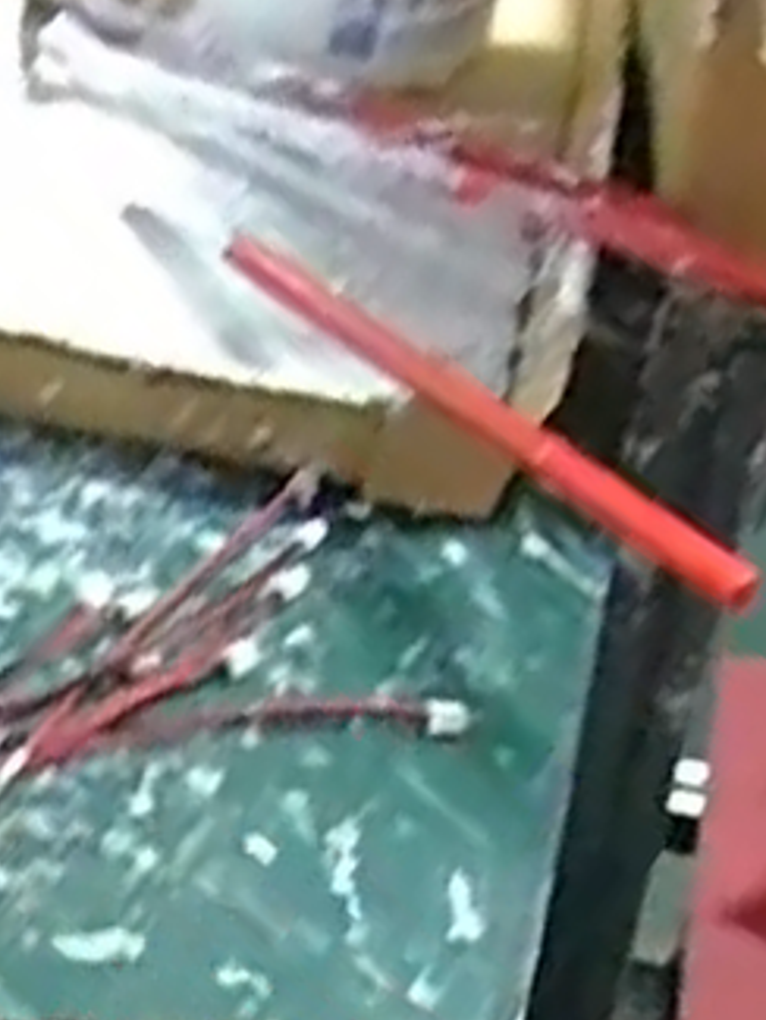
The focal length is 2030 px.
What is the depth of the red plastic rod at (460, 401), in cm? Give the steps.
Edge pixels: (228, 245), (752, 596)
Actual size ≈ 15.6 cm
Size in the image = √((752 - 228)² + (596 - 245)²) = 631 px
Depth = focal length × actual size / size in the image = 2030 × 15.6 / 631 = 50.2 cm
